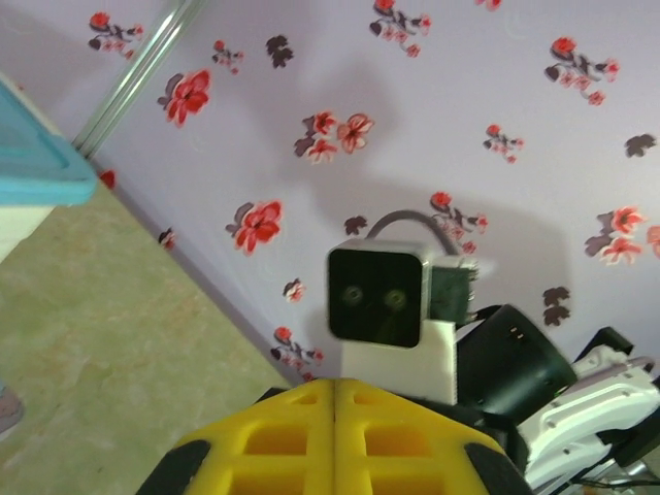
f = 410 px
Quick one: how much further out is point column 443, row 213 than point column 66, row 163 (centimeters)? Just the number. 34.7
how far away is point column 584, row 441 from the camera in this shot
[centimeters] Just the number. 35.7
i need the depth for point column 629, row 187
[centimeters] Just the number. 62.7
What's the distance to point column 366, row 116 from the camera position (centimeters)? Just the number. 70.2
